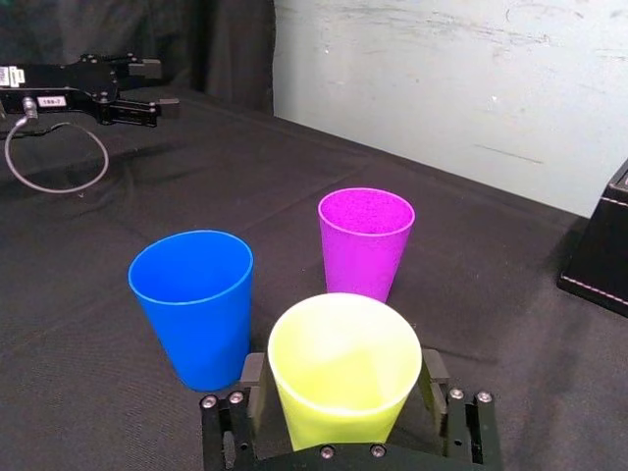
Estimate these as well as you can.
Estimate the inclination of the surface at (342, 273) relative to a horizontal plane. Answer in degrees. 83 degrees
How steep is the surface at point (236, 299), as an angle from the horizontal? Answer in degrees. 82 degrees
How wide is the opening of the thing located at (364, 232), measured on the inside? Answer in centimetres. 6.3 cm
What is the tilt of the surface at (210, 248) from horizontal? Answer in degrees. 87 degrees
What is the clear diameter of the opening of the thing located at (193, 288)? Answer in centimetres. 6.1 cm
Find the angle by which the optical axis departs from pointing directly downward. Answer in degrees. 56 degrees
